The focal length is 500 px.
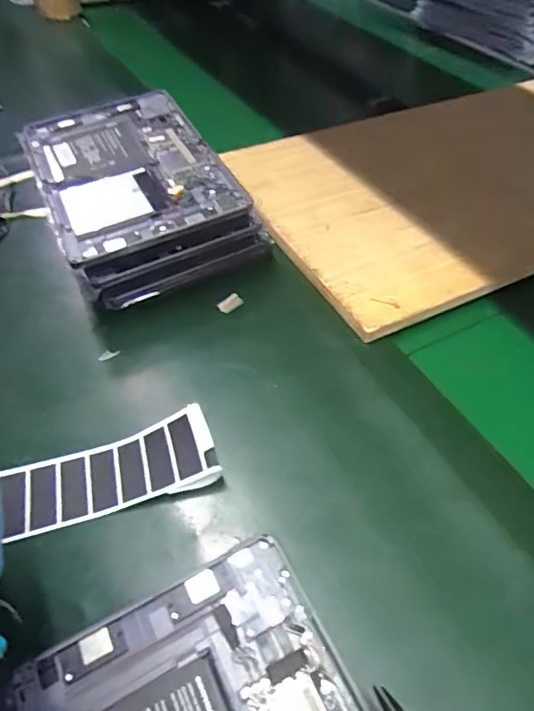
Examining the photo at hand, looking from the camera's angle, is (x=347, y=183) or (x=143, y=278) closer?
(x=143, y=278)

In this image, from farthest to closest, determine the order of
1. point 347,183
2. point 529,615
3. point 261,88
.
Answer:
point 261,88
point 347,183
point 529,615

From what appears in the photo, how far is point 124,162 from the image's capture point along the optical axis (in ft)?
1.656

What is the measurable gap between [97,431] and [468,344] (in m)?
0.330

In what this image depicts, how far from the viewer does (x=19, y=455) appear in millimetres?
382

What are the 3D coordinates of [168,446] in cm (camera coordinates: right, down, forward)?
(-7.4, 6.9, 37.6)

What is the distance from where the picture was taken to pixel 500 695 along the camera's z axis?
0.283 meters

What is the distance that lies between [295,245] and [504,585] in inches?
13.73

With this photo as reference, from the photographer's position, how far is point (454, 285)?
18.64 inches

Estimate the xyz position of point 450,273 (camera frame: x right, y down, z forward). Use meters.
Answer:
(0.179, -0.080, 0.485)

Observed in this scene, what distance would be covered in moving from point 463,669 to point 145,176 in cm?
47.4

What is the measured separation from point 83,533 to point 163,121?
43.4 centimetres

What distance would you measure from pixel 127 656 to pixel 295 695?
3.84 inches

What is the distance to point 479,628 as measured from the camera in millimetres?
305

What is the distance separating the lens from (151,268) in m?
0.453

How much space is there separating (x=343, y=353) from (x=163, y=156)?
277mm

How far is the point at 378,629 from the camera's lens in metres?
0.312

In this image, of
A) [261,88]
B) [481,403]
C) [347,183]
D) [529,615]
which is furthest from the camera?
[261,88]

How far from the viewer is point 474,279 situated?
478 millimetres

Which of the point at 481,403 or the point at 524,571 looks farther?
the point at 481,403

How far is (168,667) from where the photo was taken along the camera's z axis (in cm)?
28.2

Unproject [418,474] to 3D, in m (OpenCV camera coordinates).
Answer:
(0.110, 0.087, 0.361)

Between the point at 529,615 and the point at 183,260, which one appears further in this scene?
the point at 183,260
